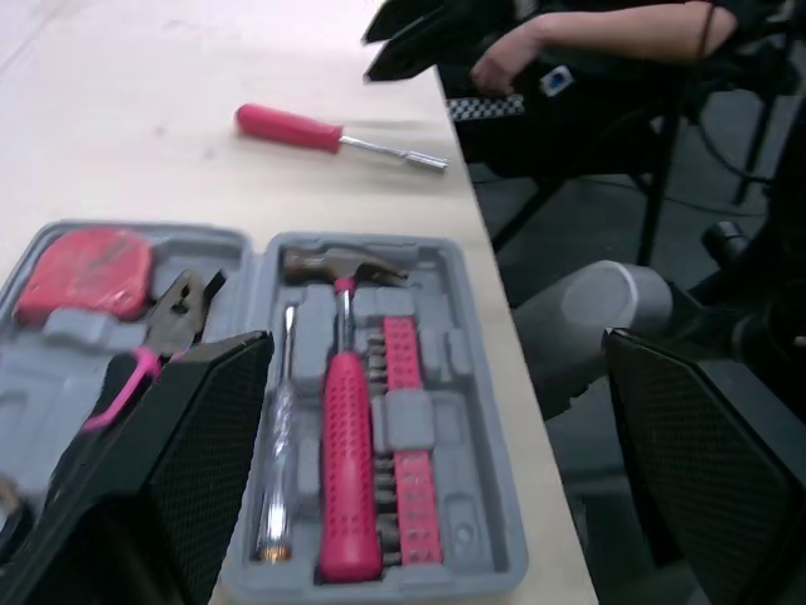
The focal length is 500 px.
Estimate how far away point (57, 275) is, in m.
0.252
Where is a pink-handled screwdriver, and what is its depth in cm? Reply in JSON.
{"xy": [265, 122], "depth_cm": 37.8}
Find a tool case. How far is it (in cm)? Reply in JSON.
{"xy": [435, 410], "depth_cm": 24.1}
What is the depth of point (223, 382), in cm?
7.4
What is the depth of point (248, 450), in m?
0.087
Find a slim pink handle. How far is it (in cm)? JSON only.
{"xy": [350, 548], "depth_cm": 18.6}
